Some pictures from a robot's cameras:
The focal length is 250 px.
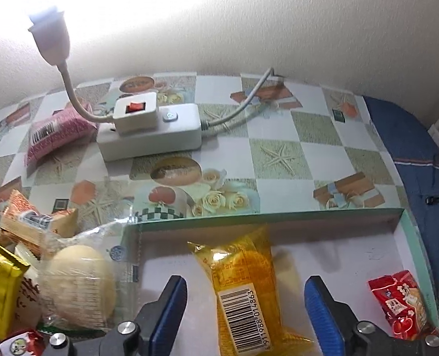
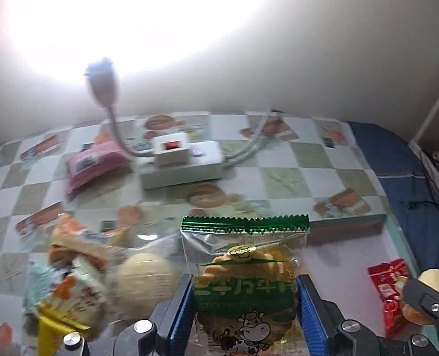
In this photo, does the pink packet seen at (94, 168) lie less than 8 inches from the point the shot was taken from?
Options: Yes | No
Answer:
No
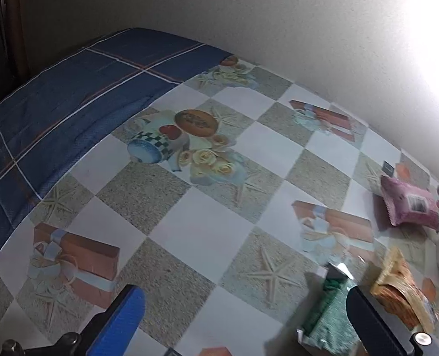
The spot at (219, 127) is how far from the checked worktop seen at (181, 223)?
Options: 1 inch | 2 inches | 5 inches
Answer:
5 inches
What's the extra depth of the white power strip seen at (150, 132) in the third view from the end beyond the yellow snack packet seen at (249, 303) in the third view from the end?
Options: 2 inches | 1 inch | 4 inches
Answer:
4 inches
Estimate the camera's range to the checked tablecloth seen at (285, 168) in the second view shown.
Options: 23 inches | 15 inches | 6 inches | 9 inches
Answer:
15 inches
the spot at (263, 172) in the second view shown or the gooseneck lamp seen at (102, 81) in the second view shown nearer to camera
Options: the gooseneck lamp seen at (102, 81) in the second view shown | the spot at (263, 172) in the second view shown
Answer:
the gooseneck lamp seen at (102, 81) in the second view shown
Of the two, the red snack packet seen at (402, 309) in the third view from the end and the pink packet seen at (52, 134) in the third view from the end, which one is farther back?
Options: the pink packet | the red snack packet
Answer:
the pink packet
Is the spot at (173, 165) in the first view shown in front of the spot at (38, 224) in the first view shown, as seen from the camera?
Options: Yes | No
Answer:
No
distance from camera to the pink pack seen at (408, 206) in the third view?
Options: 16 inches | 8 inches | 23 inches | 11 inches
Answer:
8 inches
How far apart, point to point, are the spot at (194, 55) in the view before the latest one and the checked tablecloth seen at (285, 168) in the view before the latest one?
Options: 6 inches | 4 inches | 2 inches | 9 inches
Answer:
9 inches
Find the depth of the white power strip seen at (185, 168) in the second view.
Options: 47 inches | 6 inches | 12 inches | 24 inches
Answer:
12 inches
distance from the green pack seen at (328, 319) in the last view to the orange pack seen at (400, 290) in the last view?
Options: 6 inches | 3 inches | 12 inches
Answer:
3 inches
